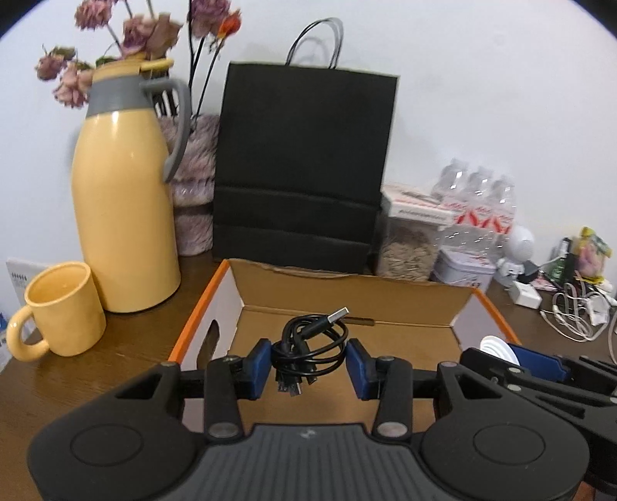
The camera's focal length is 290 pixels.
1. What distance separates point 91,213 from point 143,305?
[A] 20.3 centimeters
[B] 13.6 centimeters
[B] 13.6 centimeters
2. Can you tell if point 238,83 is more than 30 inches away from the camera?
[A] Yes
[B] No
[B] No
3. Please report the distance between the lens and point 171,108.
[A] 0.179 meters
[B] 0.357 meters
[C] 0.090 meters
[B] 0.357 meters
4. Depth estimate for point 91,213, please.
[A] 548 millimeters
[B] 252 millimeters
[B] 252 millimeters
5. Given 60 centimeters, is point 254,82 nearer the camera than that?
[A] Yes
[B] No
[A] Yes
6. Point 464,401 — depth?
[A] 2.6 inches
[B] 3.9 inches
[A] 2.6 inches
